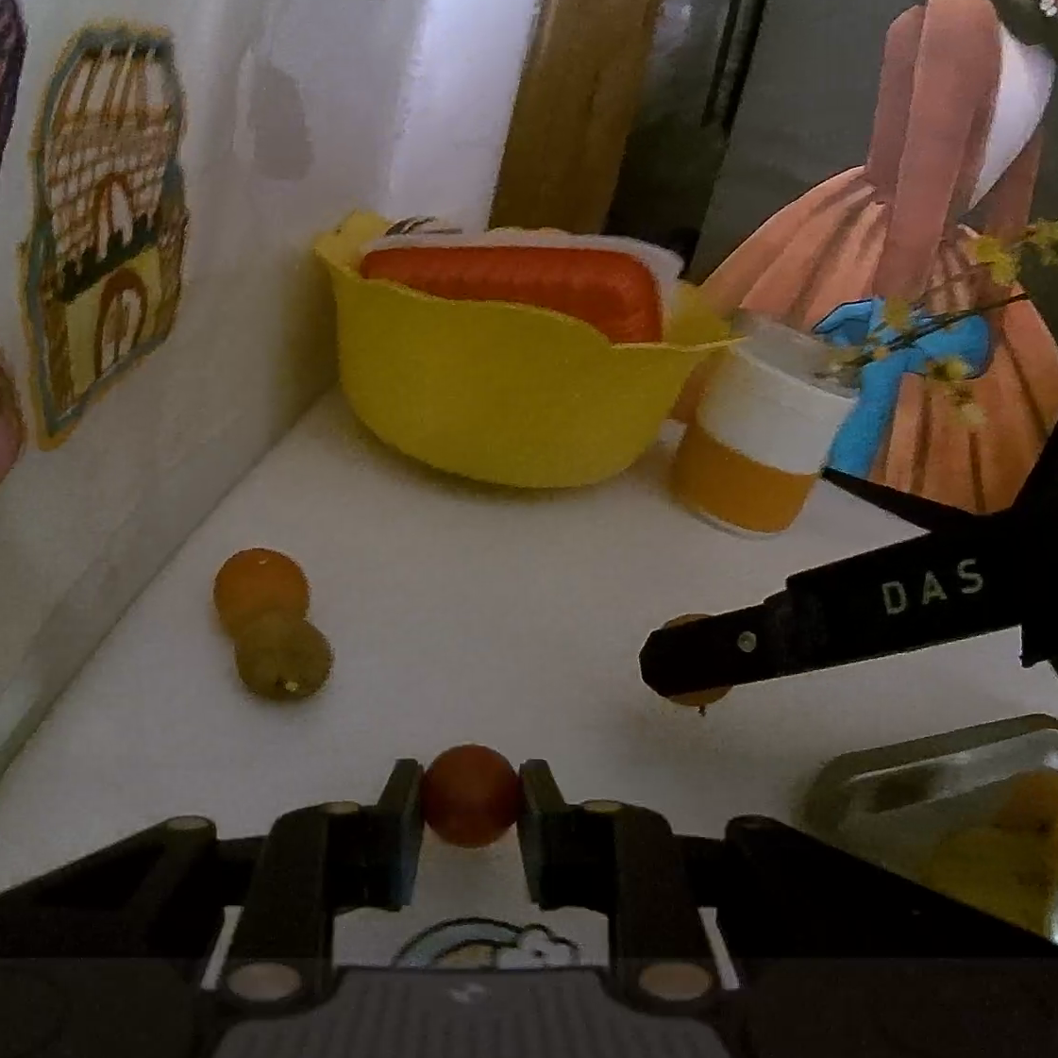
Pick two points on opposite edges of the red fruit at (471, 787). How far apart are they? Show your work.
Real span ~ 2.3 cm
Opposite edges: (471, 745), (471, 848)
Span in pixels = 848 - 745 = 103 px
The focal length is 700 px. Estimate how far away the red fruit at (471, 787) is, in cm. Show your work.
Distance from the camera = focal length * real span / span in pixels = 700 * 2.3 / 103 = 15.6 cm
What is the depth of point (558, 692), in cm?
23.7
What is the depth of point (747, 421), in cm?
32.1
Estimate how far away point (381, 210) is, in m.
0.398
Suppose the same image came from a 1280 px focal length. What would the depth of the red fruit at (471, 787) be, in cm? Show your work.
Distance from the camera = focal length * real span / span in pixels = 1280 * 2.3 / 103 = 28.6 cm
